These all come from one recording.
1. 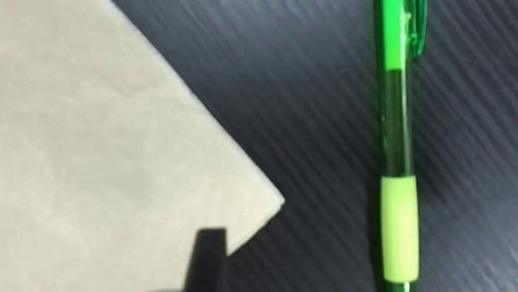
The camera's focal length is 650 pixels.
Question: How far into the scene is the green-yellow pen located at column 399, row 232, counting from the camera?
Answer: In camera coordinates, the green-yellow pen located at column 399, row 232 has a depth of 19 centimetres.

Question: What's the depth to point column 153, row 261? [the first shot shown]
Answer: Point column 153, row 261 sits 20 centimetres from the camera.

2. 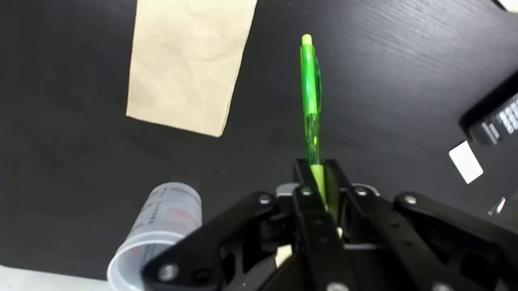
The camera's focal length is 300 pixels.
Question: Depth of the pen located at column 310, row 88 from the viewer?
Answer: The depth of the pen located at column 310, row 88 is 18 centimetres.

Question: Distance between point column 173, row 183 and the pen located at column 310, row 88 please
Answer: The direct distance between point column 173, row 183 and the pen located at column 310, row 88 works out to 24 centimetres.

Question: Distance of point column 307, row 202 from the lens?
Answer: The distance from the camera to point column 307, row 202 is 12 centimetres.

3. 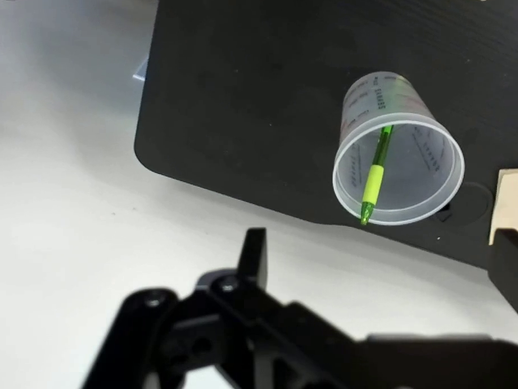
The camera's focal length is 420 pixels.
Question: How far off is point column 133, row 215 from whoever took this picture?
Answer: The camera is separated from point column 133, row 215 by 57 centimetres.

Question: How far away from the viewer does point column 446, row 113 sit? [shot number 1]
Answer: The depth at point column 446, row 113 is 19 centimetres.

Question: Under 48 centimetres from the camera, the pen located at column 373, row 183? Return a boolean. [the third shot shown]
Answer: True

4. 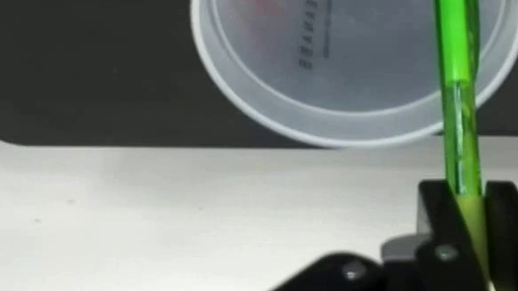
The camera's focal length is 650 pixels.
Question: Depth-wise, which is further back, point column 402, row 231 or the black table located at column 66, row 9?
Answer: Between point column 402, row 231 and the black table located at column 66, row 9, the one lying at greater depth is point column 402, row 231.

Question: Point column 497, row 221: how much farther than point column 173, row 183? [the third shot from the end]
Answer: Along the depth axis, point column 497, row 221 lies beyond point column 173, row 183 by 12 centimetres.

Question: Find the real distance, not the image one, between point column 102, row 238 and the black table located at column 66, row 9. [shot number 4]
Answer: The direct distance between point column 102, row 238 and the black table located at column 66, row 9 works out to 23 centimetres.

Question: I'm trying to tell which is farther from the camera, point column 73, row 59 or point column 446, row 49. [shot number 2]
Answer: Looking at point column 73, row 59 and point column 446, row 49, the one further back is point column 446, row 49.

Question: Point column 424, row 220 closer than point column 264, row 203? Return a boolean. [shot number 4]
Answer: True

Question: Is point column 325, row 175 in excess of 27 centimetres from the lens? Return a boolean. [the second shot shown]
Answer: False

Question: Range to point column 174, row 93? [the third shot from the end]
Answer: The distance between the camera and point column 174, row 93 comes out to 32 centimetres.

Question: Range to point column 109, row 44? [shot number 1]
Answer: The camera is separated from point column 109, row 44 by 20 centimetres.

